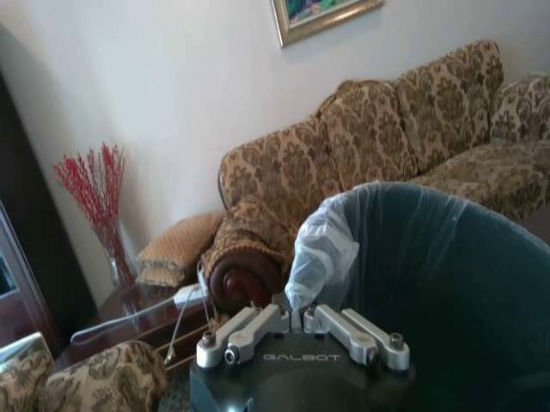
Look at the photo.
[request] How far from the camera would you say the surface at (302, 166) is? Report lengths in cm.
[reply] 182 cm
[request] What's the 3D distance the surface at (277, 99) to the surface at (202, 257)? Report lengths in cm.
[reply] 110 cm
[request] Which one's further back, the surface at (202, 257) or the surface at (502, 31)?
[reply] the surface at (502, 31)
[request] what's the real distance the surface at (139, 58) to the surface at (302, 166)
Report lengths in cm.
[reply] 124 cm
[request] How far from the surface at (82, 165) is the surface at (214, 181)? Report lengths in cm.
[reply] 84 cm
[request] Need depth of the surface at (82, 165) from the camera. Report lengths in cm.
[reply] 177 cm
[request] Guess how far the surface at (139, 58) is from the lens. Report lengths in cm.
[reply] 189 cm
